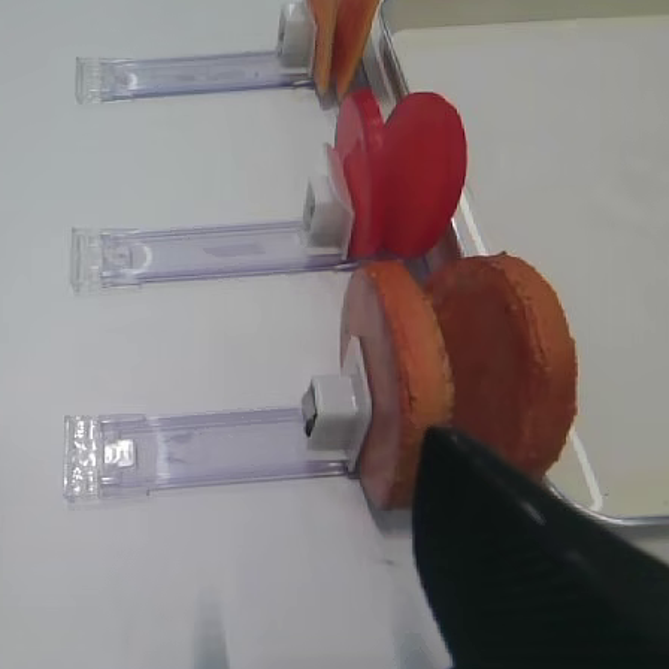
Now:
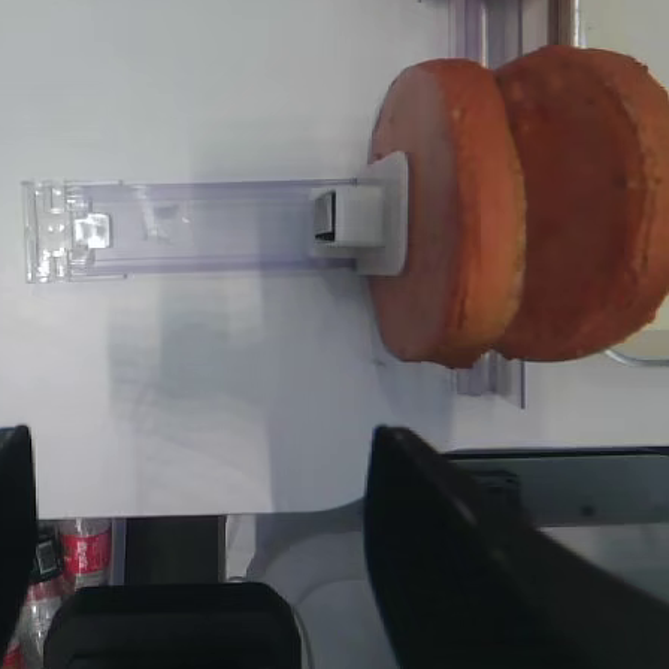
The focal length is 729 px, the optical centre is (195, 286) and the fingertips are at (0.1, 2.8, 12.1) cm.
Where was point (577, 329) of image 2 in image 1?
[521, 432]
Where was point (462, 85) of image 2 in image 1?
[384, 275]
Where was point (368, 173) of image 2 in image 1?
[341, 373]
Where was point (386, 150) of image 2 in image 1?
[346, 344]
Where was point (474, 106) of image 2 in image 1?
[394, 287]
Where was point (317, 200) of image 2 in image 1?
[303, 400]
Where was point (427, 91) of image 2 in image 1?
[363, 286]
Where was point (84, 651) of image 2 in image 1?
out of view
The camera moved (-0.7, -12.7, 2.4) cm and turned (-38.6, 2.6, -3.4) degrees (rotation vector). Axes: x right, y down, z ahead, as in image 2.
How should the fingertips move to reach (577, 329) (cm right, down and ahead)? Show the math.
Match in image 1: (521, 432)
Lens distortion: small
With the camera's turn undone = (521, 432) rotated by (38.6, -2.6, 3.4) degrees = (515, -66)
Disparity in y = -66 - 329 = -395 px
Pixels from centre = -66 - 286 = -352 px
Depth = (focal length * move down - pixels from centre * move ahead) / disparity = (729 * (-12.7) - (-352) * 2.4) / (-395) = (-9258.3 - (-844.8)) / (-395) = -8413.5 / (-395) = 21.3 cm
Right of the camera ≈ 11.0 cm
Down from the camera ≈ 1.2 cm
Offset = (right, down, depth) - fingertips = (11.0, 1.2, 21.3) - (0.1, 2.8, 12.1) = (10.9, -1.6, 9.2) cm
Is that point where the fingertips would close? no
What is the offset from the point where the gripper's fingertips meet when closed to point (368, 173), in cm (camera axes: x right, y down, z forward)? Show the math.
Match in image 1: (341, 373)
Lens distortion: small
With the camera's turn undone = (341, 373) rotated by (38.6, -2.6, 3.4) degrees = (337, -154)
Disparity in y = -154 - 173 = -327 px
Pixels from centre = -154 - 286 = -440 px
Depth = (focal length * move down - pixels from centre * move ahead) / disparity = (729 * (-12.7) - (-440) * 2.4) / (-327) = (-9258.3 - (-1056)) / (-327) = -8202.3 / (-327) = 25.1 cm
Right of the camera = (x - centre x) * depth / focal length = (368 - 195) * 25.1 / 729 = 6.0 cm
Down from the camera = (y - centre y) * depth / focal length = (173 - 286) * 25.1 / 729 = -3.9 cm
Offset = (right, down, depth) - fingertips = (6.0, -3.9, 25.1) - (0.1, 2.8, 12.1) = (5.9, -6.7, 13.0) cm
Is that point where the fingertips would close? no
